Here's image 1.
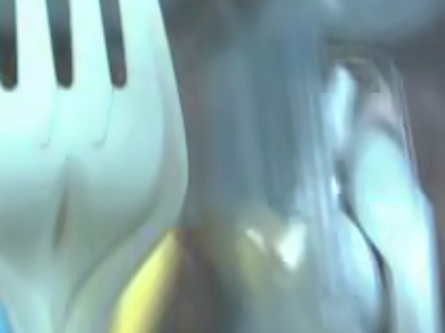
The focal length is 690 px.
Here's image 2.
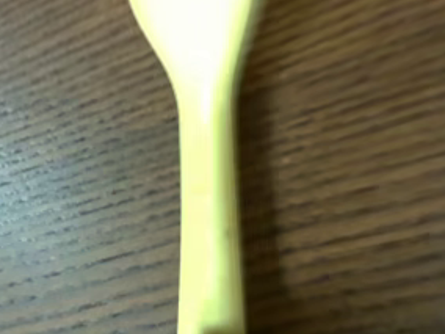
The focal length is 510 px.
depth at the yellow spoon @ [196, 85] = 97mm
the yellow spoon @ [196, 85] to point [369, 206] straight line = 39mm
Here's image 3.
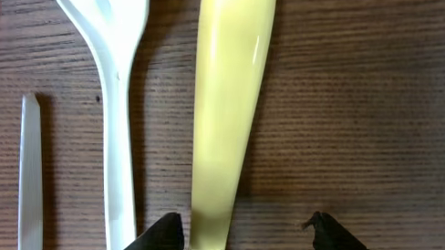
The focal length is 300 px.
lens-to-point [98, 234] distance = 118mm
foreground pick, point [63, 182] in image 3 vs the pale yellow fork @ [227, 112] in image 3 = the pale yellow fork @ [227, 112] in image 3
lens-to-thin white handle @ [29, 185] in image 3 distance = 116mm
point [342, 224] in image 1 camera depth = 361mm
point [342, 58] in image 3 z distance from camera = 95mm
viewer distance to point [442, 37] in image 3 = 90mm
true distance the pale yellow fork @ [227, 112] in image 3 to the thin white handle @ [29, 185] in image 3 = 80mm
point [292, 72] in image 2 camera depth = 95mm
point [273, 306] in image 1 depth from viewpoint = 338mm
